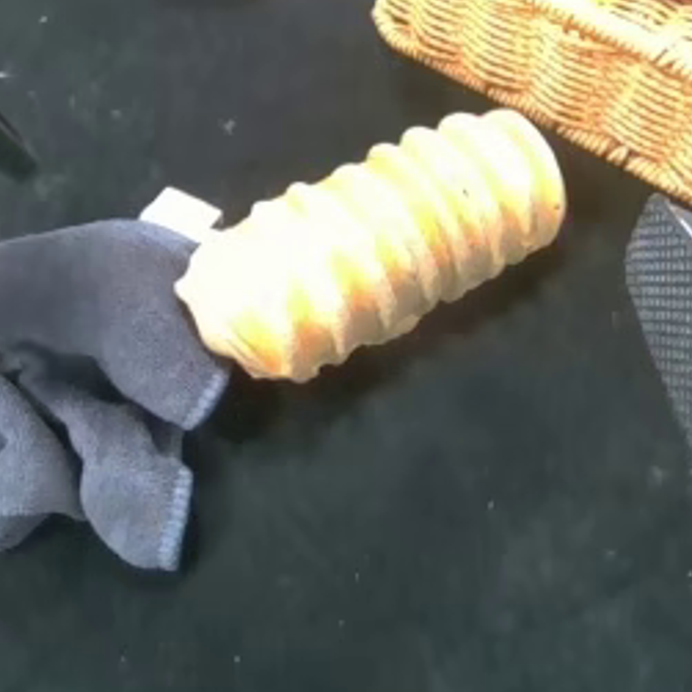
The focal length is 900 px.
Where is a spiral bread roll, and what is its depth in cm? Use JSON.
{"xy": [312, 282], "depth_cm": 28.5}
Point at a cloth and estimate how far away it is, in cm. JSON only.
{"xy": [97, 381], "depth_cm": 30.4}
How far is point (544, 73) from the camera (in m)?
0.334
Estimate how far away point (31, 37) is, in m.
0.431
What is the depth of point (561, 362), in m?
0.310
